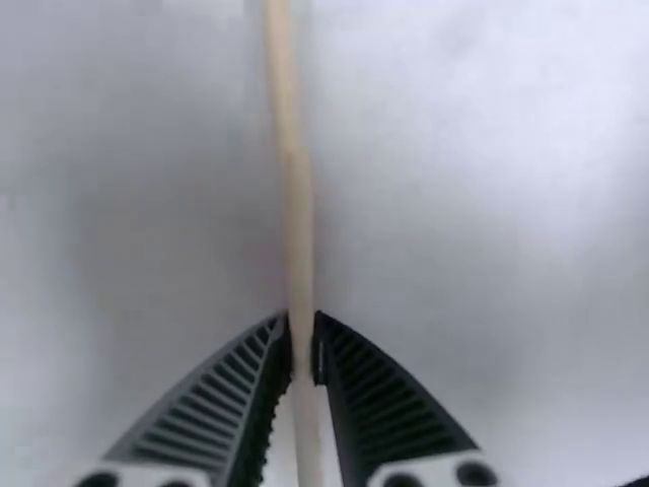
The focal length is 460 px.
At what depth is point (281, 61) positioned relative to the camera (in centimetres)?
9.1

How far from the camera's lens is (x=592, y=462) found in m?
0.17

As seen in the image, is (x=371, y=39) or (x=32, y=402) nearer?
(x=371, y=39)

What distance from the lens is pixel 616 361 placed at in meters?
0.15

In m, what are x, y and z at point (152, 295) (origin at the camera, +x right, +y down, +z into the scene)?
(-0.042, 0.015, 0.120)

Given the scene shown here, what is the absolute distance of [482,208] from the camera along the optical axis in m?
0.11

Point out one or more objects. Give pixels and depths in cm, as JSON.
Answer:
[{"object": "single wooden chopstick", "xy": [289, 183], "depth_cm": 10.6}]

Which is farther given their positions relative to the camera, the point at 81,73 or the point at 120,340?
the point at 120,340

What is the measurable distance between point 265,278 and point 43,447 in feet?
0.32

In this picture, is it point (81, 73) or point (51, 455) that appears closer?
point (81, 73)

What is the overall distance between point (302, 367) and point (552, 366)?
8.3cm

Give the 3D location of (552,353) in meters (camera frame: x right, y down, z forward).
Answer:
(0.075, 0.037, 0.146)

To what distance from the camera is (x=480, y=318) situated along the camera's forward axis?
0.444ft

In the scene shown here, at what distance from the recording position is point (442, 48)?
92 mm

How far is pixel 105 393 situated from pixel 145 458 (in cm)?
6.4

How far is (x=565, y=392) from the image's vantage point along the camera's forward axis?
0.16 meters

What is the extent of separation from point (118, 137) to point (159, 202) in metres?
0.02

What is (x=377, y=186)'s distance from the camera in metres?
0.11
